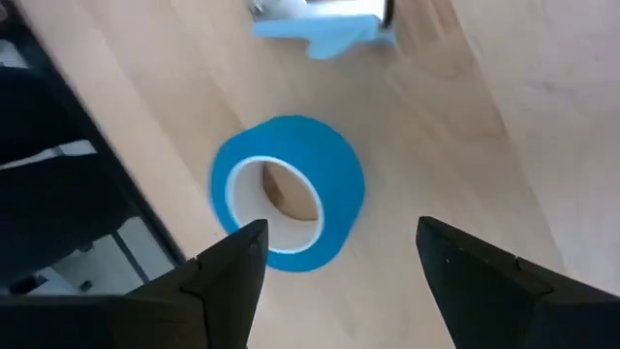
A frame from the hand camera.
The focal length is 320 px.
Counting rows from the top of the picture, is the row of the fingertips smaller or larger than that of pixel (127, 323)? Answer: Smaller
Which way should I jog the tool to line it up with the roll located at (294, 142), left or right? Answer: left
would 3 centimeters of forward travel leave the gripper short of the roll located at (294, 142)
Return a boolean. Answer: False
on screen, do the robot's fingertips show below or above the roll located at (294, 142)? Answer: Below
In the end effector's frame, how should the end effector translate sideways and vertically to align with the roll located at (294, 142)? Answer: Left: 1.7 centimeters, up: 2.8 centimeters
